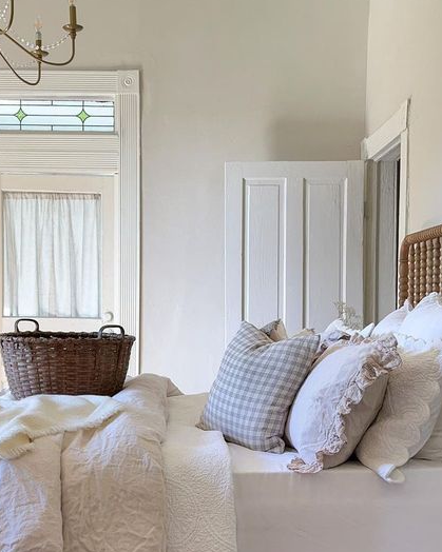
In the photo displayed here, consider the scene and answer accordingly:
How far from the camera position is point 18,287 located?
5012 mm

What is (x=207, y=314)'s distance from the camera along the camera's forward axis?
4942 millimetres

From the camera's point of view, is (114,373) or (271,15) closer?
(114,373)

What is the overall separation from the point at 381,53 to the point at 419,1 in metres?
0.83

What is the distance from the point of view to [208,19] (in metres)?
5.00

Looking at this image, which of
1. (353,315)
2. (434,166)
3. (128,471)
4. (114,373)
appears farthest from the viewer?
(353,315)

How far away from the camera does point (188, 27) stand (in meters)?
5.00

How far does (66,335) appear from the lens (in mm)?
3028

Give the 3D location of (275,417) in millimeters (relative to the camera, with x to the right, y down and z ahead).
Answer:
(159, 411, 2278)

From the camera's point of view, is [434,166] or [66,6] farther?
[66,6]

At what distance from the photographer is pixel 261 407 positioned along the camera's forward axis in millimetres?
2303

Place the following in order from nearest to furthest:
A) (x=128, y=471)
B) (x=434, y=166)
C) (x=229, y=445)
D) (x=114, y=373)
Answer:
(x=128, y=471) → (x=229, y=445) → (x=114, y=373) → (x=434, y=166)

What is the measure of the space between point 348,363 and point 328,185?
2.78m

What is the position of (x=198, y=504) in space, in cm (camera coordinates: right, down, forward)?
(-6, 58, 198)

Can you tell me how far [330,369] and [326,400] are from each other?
11cm

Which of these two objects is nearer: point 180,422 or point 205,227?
point 180,422

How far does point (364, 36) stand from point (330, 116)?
526mm

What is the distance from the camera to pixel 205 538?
76.9 inches

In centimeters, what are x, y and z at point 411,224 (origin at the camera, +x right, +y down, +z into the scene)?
(91, -24, 383)

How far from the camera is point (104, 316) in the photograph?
16.4 feet

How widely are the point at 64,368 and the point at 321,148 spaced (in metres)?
2.78

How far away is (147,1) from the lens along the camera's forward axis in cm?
499

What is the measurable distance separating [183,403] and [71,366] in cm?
52
